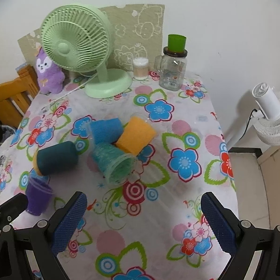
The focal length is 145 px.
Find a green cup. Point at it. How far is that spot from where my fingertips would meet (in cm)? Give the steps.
Where the fingertips would meet: at (144, 192), depth ≈ 12.9 cm
Green cup: at (114, 163), depth ≈ 25.0 cm
Ahead = object depth − fingertip depth = 25.0 − 12.9 = 12.1 cm
Right of the fingertips ≈ -5.2 cm
Down from the fingertips ≈ -1.7 cm
Total distance = √(ahead² + right² + down²) = √(12.1² + (-5.2)² + (-1.7)²) = 13.3 cm
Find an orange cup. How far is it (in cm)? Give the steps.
Pixel: (136, 138)
Opposite edges: (124, 129), (147, 144)
Apparent span = √((147 − 124)² + (144 − 129)²) = 27 px
True span ≈ 6.0 cm
Depth = focal length × true span / apparent span = 145 × 6.0 / 27 = 32.2 cm
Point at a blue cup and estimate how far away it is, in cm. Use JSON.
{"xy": [105, 131], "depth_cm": 30.4}
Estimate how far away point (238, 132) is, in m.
0.634
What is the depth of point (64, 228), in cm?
7.2
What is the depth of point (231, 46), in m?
0.371
